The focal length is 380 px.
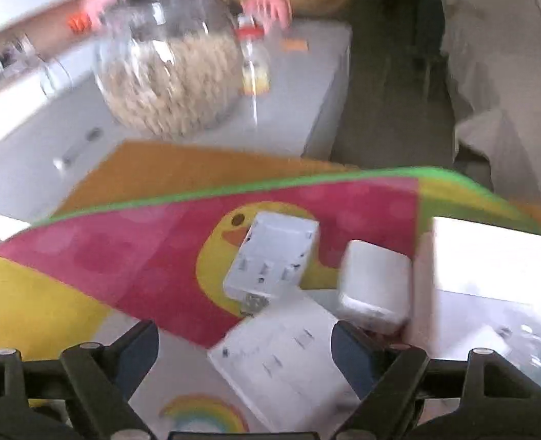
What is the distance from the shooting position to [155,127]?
0.62 metres

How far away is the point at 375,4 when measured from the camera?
3102 millimetres

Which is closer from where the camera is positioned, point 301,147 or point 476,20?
point 301,147

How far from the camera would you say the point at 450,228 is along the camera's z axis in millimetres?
208

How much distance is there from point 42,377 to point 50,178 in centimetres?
63.1

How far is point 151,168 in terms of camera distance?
1.276 ft

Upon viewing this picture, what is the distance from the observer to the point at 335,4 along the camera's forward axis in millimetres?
1681

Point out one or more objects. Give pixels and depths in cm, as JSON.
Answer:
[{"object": "flat white box", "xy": [284, 367], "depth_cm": 18.8}, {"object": "socket adapter", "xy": [272, 261], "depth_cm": 25.8}, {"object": "small cube charger", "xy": [374, 292], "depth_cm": 22.3}, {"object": "open white box", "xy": [536, 280], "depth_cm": 21.0}]

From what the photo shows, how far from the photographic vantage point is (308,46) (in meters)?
1.03

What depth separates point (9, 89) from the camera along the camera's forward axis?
61.97 inches

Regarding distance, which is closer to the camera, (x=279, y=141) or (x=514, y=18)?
(x=279, y=141)

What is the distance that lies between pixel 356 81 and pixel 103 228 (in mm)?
1702

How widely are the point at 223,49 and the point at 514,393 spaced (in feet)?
2.18

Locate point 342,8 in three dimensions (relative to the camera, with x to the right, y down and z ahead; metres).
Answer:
(0.381, -1.070, 1.717)

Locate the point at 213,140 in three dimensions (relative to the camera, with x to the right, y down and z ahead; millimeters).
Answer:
(-98, -139, 654)

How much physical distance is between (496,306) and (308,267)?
0.462ft

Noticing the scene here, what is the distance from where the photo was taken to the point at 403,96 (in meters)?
1.65

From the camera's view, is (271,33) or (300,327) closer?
(300,327)
